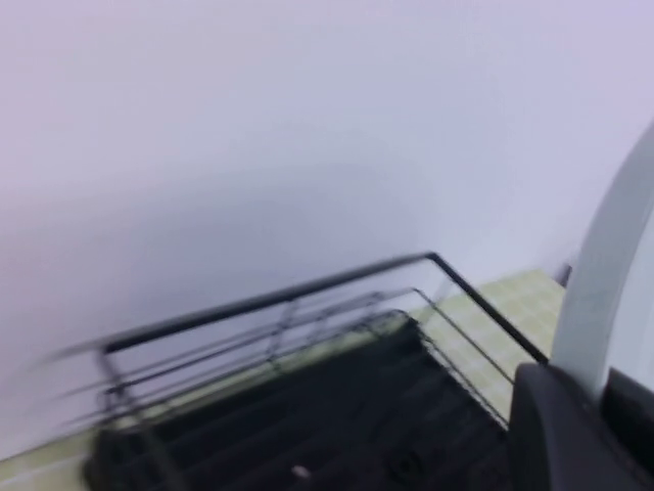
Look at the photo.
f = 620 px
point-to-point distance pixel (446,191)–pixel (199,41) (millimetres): 364
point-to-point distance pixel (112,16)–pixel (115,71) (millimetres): 30
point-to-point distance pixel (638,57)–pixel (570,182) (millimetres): 181
